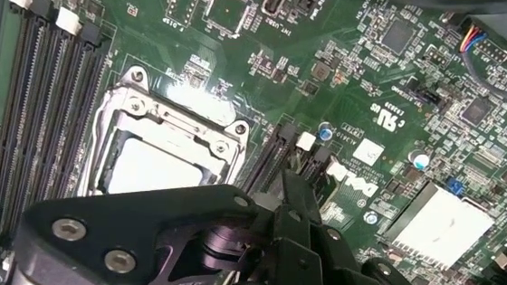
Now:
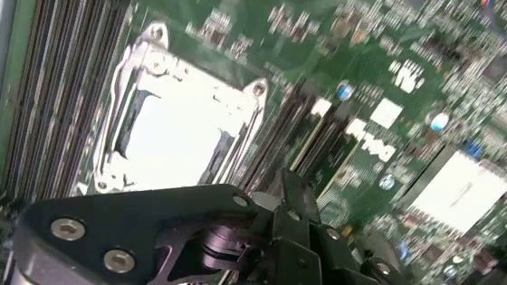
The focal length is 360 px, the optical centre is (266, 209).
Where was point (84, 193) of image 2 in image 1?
hidden
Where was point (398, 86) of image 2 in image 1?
[380, 125]
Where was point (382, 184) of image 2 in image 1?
[366, 219]
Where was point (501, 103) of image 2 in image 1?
[483, 142]
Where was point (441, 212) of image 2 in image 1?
[425, 246]
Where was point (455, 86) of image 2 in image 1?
[437, 126]
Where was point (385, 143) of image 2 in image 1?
[367, 181]
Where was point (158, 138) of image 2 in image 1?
[141, 177]
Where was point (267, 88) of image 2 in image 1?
[249, 127]
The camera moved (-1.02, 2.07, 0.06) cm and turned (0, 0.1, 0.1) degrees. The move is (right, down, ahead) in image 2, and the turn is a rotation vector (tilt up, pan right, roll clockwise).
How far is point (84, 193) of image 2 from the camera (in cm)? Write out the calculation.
Match in image 1: hidden, so can't triangulate
Depth by eye ≈ 21.7 cm
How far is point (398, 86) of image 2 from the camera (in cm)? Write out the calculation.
Match in image 1: (380, 125)
Lens distortion: small
Without the rotation = (380, 125) rotated by (0, -0.1, -0.1) degrees = (379, 125)
Shift in y = 125 − 86 = 39 px
Pixels from centre = 125 − 209 = -84 px
Depth = (focal length × move down − pixels from centre × move ahead) ÷ shift = (360 × 2.07 − (-84) × 0.06) ÷ 39 = (745.2 − (-5.04)) ÷ 39 = 750.24 ÷ 39 = 19.2 cm
